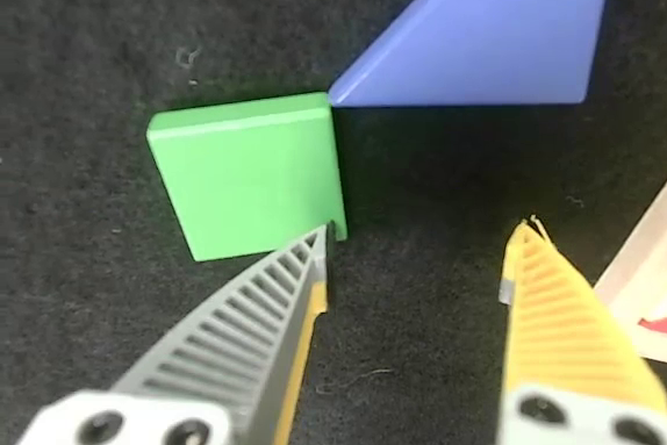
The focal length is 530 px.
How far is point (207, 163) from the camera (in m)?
0.11
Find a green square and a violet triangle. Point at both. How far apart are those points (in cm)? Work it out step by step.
Green square: at (250, 169), depth ~ 10.8 cm
Violet triangle: at (501, 18), depth ~ 9.1 cm
Difference across the image ~ 5.3 cm
Depth difference = 10.8 - 9.1 = 1.7 cm
Total distance = sqrt(difference across the image**2 + depth difference**2) = sqrt(5.3**2 + 1.7**2) = 5.6 cm
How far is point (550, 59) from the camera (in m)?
0.09
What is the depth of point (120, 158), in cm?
11.6
